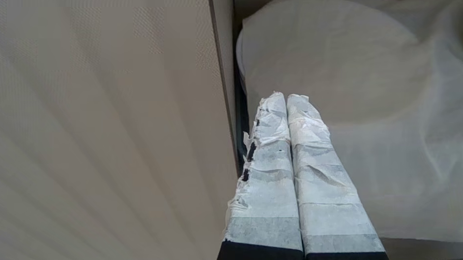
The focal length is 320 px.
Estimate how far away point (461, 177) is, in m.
0.363
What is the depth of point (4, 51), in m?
0.183
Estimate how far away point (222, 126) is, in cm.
24.7
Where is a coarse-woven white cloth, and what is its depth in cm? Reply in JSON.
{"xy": [453, 141], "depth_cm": 34.8}
